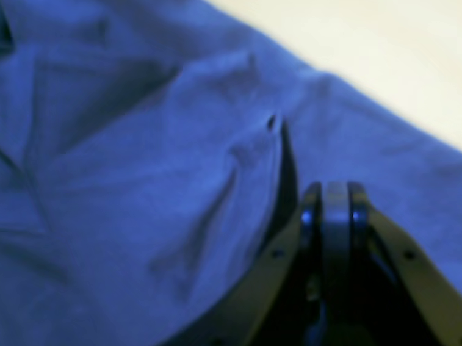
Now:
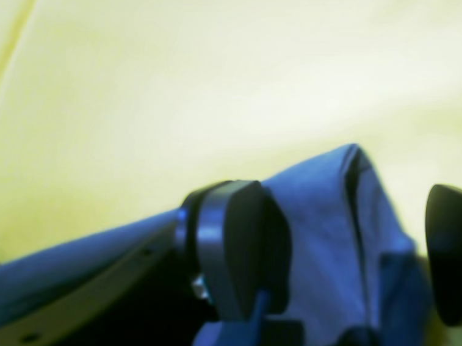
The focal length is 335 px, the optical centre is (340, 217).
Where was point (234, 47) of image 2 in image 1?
out of view
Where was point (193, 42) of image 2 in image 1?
out of view
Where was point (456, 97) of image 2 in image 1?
out of view
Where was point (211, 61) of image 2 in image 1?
out of view
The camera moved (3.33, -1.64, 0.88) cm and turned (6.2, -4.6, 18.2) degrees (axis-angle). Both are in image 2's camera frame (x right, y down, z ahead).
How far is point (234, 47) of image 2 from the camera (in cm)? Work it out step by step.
Same point in image 1: out of view, so can't triangulate
Estimated depth ≈ 15.0 cm
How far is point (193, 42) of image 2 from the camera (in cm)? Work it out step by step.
Same point in image 1: out of view, so can't triangulate
Estimated depth ≈ 15.0 cm
